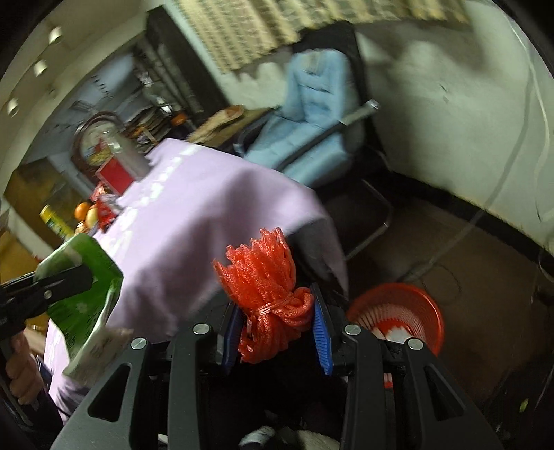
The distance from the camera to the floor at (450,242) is 71.9 centimetres.
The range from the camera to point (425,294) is 32.9 centimetres.
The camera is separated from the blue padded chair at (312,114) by 78.2 centimetres.
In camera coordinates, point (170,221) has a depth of 22.1 centimetres.
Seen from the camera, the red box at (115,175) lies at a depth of 58.5 centimetres.
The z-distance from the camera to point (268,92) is 119.0 centimetres.
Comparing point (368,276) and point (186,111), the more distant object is point (186,111).
